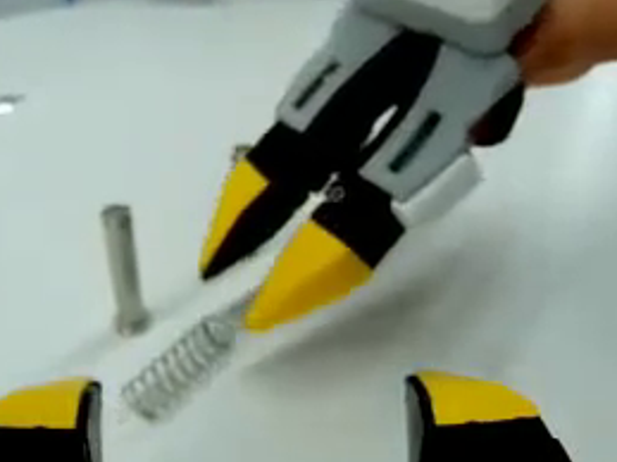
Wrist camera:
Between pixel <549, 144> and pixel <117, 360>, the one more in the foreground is pixel <117, 360>.
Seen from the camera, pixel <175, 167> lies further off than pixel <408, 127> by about 16.6 cm.
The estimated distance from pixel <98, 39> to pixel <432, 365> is 68.0 cm.
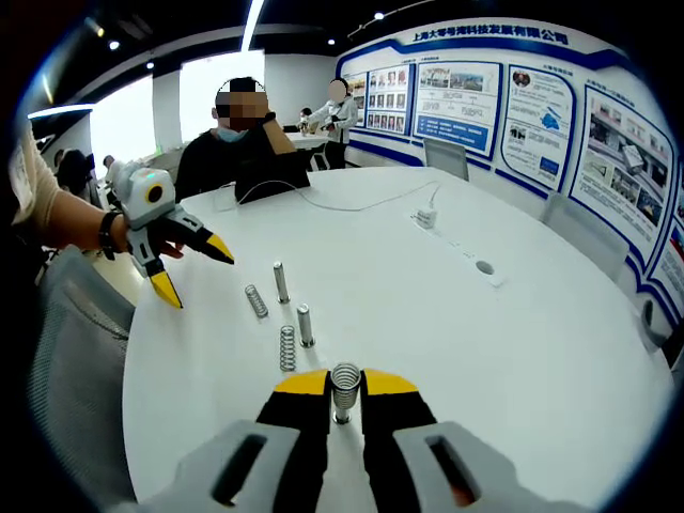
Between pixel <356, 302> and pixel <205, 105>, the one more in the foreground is pixel <356, 302>.
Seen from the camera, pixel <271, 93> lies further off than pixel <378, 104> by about 45.2 cm.
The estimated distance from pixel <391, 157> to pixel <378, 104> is 93.4 cm.
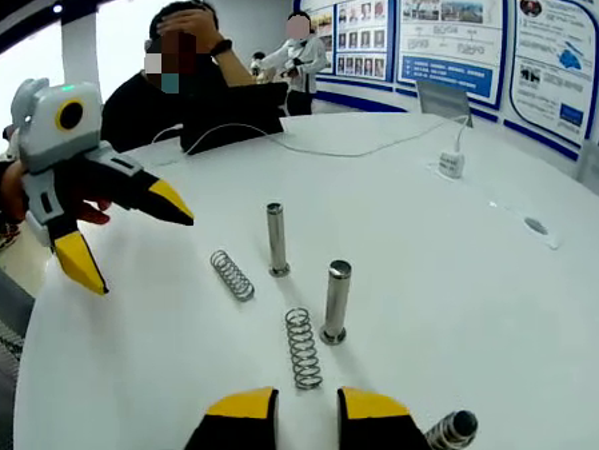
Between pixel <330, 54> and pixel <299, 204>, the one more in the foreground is pixel <299, 204>.
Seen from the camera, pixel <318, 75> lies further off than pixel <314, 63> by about 160.3 cm.
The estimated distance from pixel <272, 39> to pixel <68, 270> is 492.5 cm.
